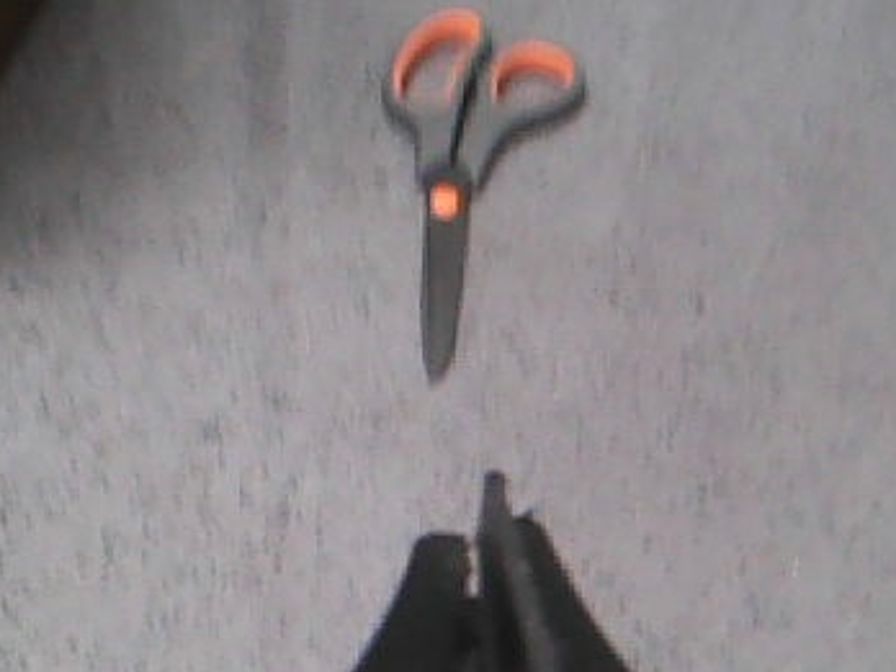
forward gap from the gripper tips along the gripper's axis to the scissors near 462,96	383 mm
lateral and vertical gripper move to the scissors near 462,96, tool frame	left by 6 mm, then down by 34 mm
